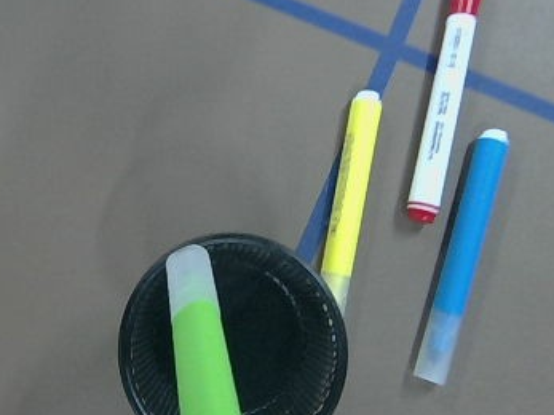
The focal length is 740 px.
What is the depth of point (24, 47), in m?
0.420
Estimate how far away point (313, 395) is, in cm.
33.2
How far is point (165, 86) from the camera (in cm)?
41.2
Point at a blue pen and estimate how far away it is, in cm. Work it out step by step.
Pixel: (492, 144)
Opposite edges: (429, 380), (495, 130)
Apparent span = √((495 − 429)² + (380 − 130)²) = 259 px
True span ≈ 13.3 cm
Distance from the camera = focal length × true span / apparent span = 740 × 13.3 / 259 = 38.0 cm
